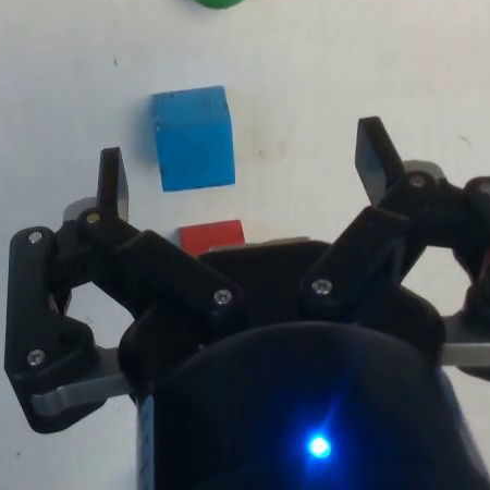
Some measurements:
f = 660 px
### For a two-finger grasp, how wide is the blue cube at (192, 137)? Tell me briefly.
5cm, roughly.

### Can you tell how far the blue cube at (192, 137) is from the camera? Tell me briefly.
I'd estimate 41cm.

### What distance separates the red cube at (211, 237) from the camera? Tell me briefly.
It's 51cm away.

